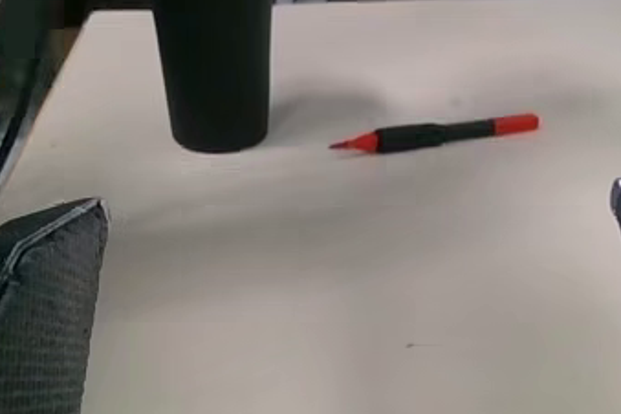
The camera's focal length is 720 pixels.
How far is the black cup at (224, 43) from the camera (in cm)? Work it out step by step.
Real span ≈ 6.2 cm
Opposite edges: (158, 43), (270, 43)
Span in the image = 270 − 158 = 112 px
Depth = focal length × real span / span in the image = 720 × 6.2 / 112 = 39.9 cm
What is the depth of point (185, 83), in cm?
40.5
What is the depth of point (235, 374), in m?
0.255
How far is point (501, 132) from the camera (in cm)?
43.5
